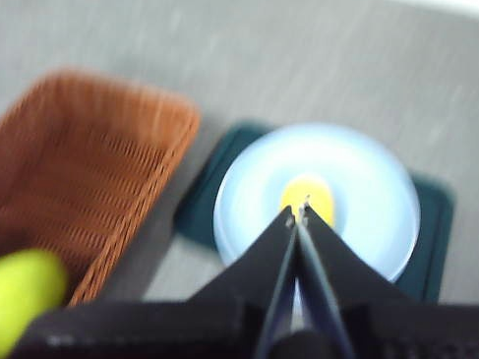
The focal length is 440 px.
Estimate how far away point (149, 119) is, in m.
0.492
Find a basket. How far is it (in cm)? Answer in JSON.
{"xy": [76, 162], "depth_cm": 48.9}
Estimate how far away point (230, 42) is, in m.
0.648
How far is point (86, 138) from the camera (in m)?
0.511
